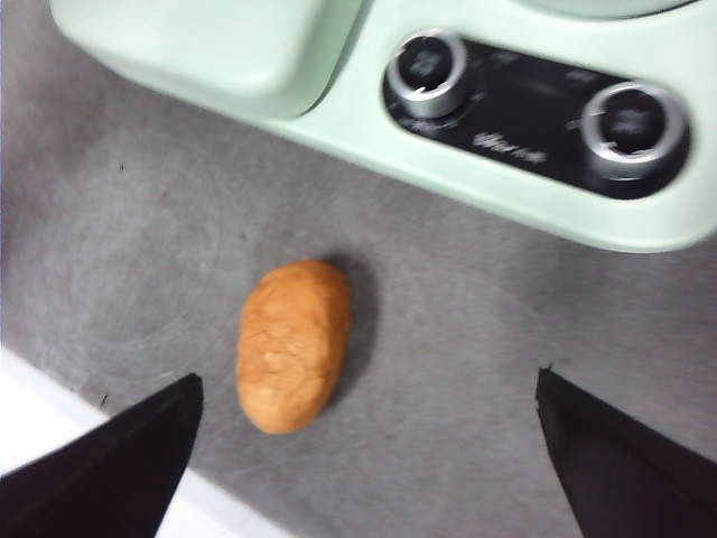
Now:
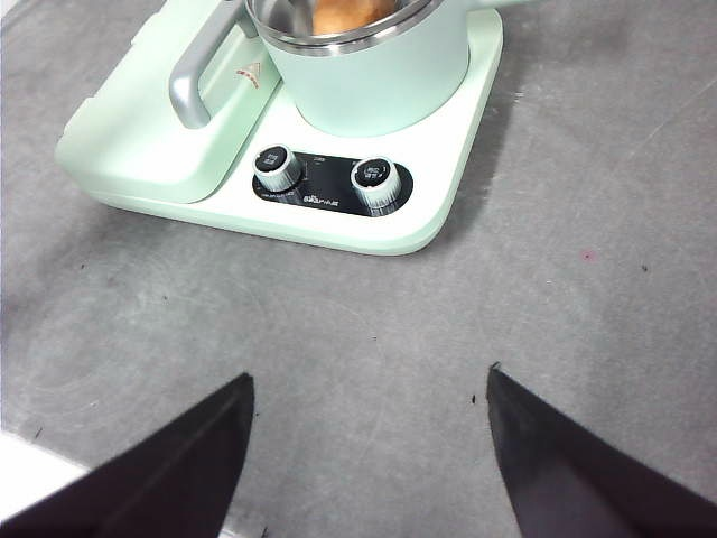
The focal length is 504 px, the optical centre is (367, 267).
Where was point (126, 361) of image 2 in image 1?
[201, 324]
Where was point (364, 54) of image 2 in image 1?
out of view
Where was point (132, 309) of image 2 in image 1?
[201, 247]
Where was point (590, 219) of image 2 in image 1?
out of view
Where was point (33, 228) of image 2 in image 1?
[44, 92]
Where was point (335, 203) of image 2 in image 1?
[534, 157]
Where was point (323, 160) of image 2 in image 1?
[512, 60]
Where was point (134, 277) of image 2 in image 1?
[197, 196]
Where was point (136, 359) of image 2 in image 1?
[214, 323]
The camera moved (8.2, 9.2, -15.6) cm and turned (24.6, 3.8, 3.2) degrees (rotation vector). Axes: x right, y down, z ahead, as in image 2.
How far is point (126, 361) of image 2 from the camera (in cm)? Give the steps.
Same point in image 1: (201, 324)
Lens distortion: small
Without the rotation = (201, 324) rotated by (-24.6, -3.8, -3.2) degrees = (142, 589)
Parallax in y = 589 - 361 = 228 px
Pixels from centre = 589 - 267 = 322 px
Depth = (focal length * move down - pixels from centre * move ahead) / parallax = (504 * 9.2 - 322 * (-15.6)) / 228 = (4636.8 - (-5023.2)) / 228 = 9660 / 228 = 42.4 cm
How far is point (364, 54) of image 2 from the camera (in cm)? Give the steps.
Same point in image 1: out of view, so can't triangulate
Estimated depth: about 33.7 cm
